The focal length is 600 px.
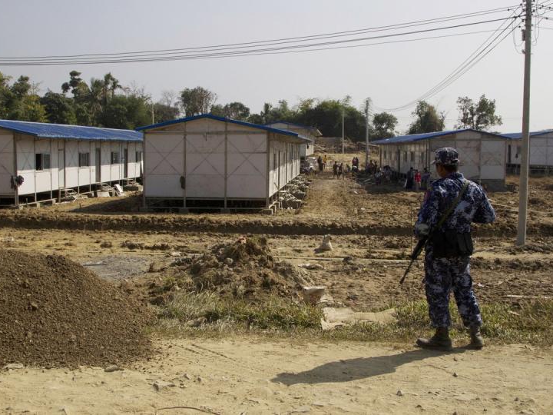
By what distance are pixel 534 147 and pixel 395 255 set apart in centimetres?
3583

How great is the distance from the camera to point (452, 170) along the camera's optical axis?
5744 mm

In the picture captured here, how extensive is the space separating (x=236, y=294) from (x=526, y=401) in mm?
4592

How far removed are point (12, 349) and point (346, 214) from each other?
1630cm

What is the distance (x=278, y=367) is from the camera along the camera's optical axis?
5.23 m

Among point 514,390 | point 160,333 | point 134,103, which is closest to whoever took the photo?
point 514,390

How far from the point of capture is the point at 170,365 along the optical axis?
5226 millimetres

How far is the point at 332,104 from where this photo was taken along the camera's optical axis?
250 feet

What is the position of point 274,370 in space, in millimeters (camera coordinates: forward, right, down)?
(5149, -16, 1393)

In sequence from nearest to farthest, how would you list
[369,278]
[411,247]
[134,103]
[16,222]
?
[369,278] < [411,247] < [16,222] < [134,103]

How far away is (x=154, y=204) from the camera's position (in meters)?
21.6

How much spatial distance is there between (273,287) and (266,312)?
159cm

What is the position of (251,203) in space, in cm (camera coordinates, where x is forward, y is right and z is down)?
(2116, -87, -15)

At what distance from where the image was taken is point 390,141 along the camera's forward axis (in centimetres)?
4241

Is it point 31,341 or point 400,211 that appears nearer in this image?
point 31,341

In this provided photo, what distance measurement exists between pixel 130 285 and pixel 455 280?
18.1 feet

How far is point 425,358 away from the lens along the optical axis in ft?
18.0

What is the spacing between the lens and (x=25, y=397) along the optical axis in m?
4.45

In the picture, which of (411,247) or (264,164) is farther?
(264,164)

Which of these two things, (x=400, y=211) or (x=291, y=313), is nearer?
(x=291, y=313)

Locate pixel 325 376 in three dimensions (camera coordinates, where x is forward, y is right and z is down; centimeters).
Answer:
(497, 40, 140)

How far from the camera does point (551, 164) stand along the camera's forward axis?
44536 millimetres

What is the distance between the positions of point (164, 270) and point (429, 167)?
2400cm
